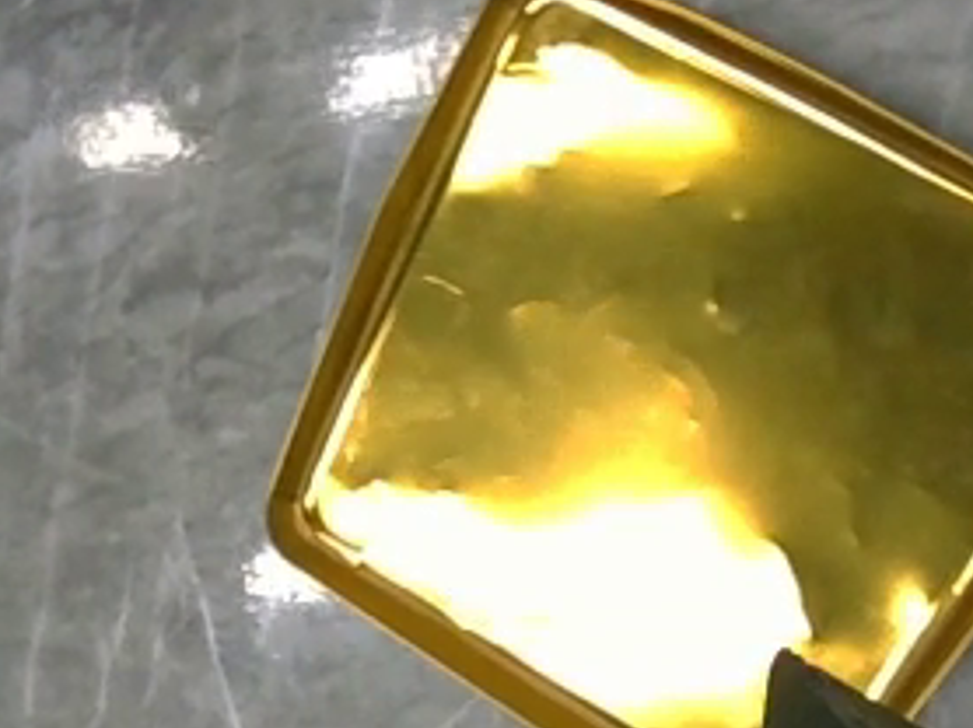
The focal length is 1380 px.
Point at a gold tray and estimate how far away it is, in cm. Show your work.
Pixel: (712, 372)
Endpoints: (525, 714), (864, 103)
Span in pixels = √((864 - 525)² + (714 - 103)²) = 699 px
Real span ≈ 17.9 cm
Distance = focal length × real span / span in pixels = 1380 × 17.9 / 699 = 35.3 cm
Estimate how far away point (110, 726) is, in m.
0.452
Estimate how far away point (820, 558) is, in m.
0.347
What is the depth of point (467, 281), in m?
0.364
